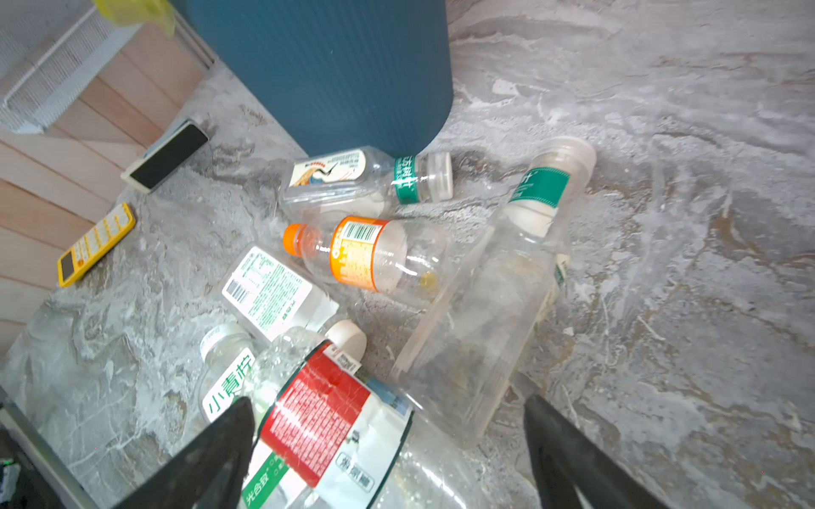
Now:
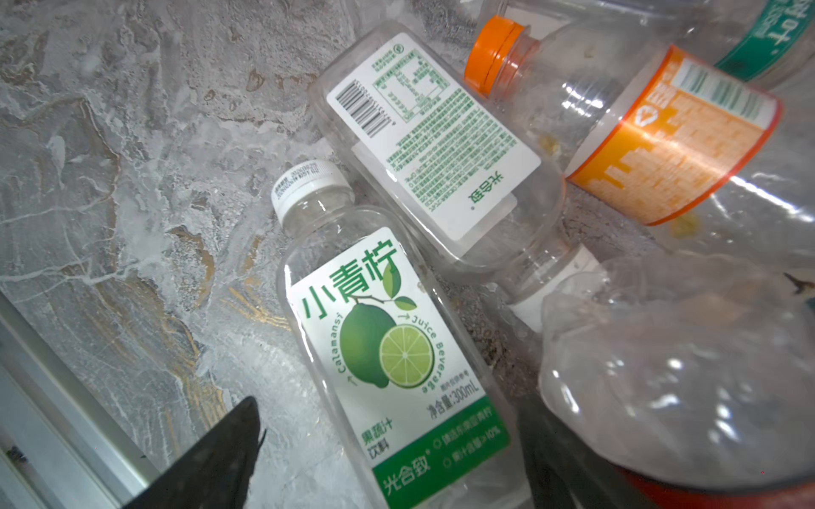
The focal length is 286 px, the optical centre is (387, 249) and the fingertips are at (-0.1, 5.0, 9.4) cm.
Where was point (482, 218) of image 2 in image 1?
[287, 326]
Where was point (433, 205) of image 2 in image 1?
[267, 328]
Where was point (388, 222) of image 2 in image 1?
[246, 345]
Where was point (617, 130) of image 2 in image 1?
[331, 261]
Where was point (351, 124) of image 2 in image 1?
[232, 300]
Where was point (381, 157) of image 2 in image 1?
[245, 312]
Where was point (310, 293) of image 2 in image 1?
[212, 399]
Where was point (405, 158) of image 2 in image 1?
[256, 308]
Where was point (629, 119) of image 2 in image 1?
[332, 256]
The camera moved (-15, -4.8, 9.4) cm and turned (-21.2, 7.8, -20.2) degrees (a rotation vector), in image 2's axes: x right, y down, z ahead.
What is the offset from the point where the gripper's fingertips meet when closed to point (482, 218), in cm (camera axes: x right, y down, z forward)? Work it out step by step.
Match in image 1: (287, 326)
Lens distortion: small
Corrected for the turn = (287, 326) rotated by (21.2, -7.8, 20.2) degrees = (239, 173)
Parallax in x = 239 − 482 = -243 px
Pixels from centre = 239 − 387 = -148 px
Depth = (focal length × move right − pixels from centre × move ahead) ÷ parallax = (286 × (-15) − (-148) × 9.4) ÷ (-243) = (-4290 − (-1391.2)) ÷ (-243) = -2898.8 ÷ (-243) = 11.9 cm
Right of the camera = (x − centre x) × depth ÷ focal length = (482 − 387) × 11.9 ÷ 286 = 4.0 cm
Down from the camera = (y − centre y) × depth ÷ focal length = (218 − 249) × 11.9 ÷ 286 = -1.3 cm
From the fingertips = (right, down, depth) − fingertips = (4.0, -1.3, 11.9) − (-0.1, 5.0, 9.4) = (4.1, -6.3, 2.5) cm
Between the fingers? no
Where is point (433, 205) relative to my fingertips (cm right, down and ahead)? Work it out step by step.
Match in image 1: (267, 328)
Lens distortion: small
Corrected for the turn = (267, 328) rotated by (21.2, -7.8, 20.2) degrees = (217, 167)
Parallax in x = 217 − 433 = -216 px
Pixels from centre = 217 − 387 = -170 px
Depth = (focal length × move right − pixels from centre × move ahead) ÷ parallax = (286 × (-15) − (-170) × 9.4) ÷ (-216) = (-4290 − (-1598)) ÷ (-216) = -2692 ÷ (-216) = 12.5 cm
Right of the camera = (x − centre x) × depth ÷ focal length = (433 − 387) × 12.5 ÷ 286 = 2.0 cm
Down from the camera = (y − centre y) × depth ÷ focal length = (205 − 249) × 12.5 ÷ 286 = -1.9 cm
From the fingertips = (right, down, depth) − fingertips = (2.0, -1.9, 12.5) − (-0.1, 5.0, 9.4) = (2.1, -6.9, 3.1) cm
Between the fingers? no
